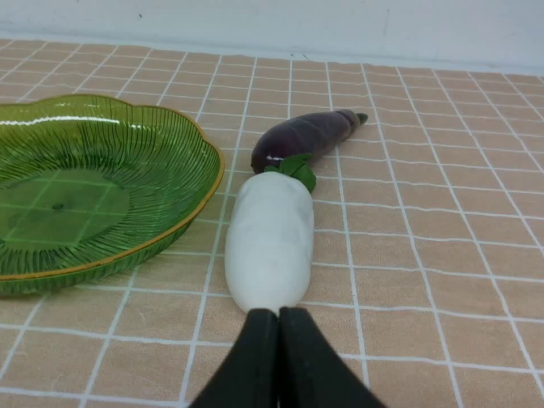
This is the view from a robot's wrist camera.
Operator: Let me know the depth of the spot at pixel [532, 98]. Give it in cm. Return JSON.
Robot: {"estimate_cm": 61.7}
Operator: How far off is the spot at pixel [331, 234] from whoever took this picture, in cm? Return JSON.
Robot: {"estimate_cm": 37.6}
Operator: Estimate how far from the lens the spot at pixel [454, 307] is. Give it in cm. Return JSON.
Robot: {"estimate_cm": 32.1}
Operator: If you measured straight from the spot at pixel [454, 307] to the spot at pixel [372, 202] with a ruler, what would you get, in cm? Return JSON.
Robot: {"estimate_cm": 12.0}
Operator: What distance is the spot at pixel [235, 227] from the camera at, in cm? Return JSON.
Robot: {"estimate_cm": 30.6}
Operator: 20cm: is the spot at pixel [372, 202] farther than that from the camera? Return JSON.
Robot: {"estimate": true}
